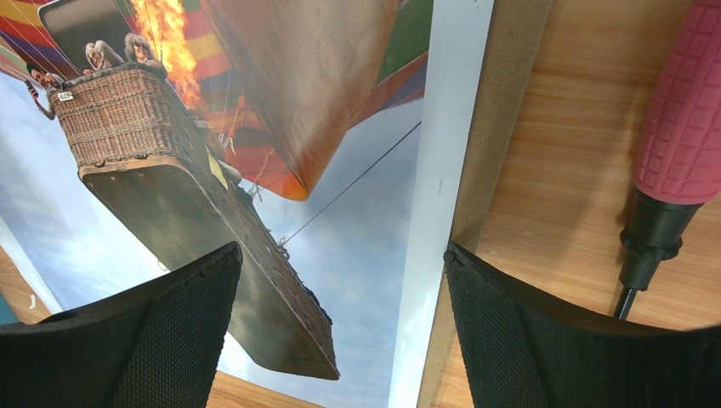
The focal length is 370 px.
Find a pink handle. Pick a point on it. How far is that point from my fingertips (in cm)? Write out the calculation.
Where the fingertips would meet: pixel (342, 250), depth ≈ 14.9 cm
Pink handle: pixel (677, 176), depth ≈ 10.1 cm
Ahead = object depth − fingertip depth = 10.1 − 14.9 = -4.8 cm
Right of the fingertips ≈ 9.5 cm
Down from the fingertips ≈ -2.7 cm
Total distance = √(ahead² + right² + down²) = √((-4.8)² + 9.5² + (-2.7)²) = 11.0 cm
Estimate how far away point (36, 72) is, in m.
0.166
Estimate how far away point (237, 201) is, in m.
0.174
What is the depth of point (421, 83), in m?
0.119
